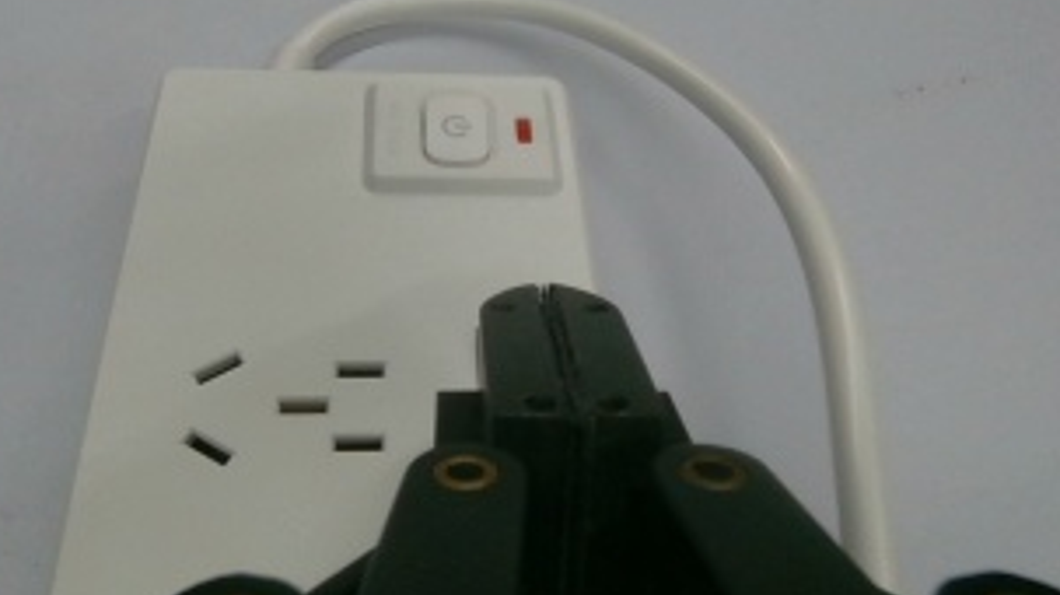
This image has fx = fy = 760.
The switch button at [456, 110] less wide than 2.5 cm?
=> yes
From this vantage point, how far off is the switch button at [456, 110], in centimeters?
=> 15.4
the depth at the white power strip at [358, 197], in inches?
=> 5.7
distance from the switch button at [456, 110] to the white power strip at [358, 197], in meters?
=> 0.028
